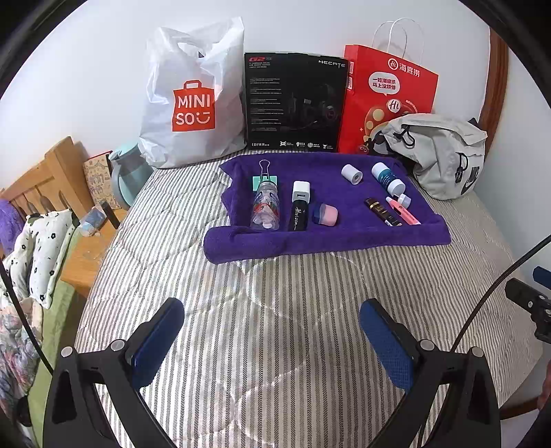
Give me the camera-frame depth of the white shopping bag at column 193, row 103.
31.4 centimetres
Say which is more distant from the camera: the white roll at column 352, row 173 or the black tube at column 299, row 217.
the white roll
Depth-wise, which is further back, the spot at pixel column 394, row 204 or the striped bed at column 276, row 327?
the spot at pixel column 394, row 204
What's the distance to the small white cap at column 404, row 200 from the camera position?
32.3 centimetres
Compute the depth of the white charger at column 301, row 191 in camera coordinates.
31.9 centimetres
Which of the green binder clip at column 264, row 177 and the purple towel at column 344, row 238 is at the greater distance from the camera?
the green binder clip
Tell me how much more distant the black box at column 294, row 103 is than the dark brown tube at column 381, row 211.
6.5 centimetres
